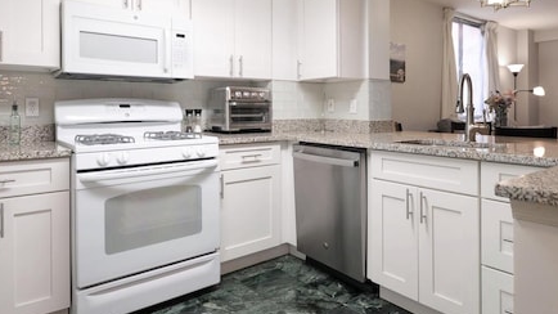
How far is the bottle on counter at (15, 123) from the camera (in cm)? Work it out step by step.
Edges: (15, 101), (15, 145)
Physical size ≈ 25.5 cm
Apparent size = 145 − 101 = 44 px
Focal length ≈ 390 px
Depth = focal length × physical size / apparent size = 390 × 25.5 / 44 = 226.0 cm
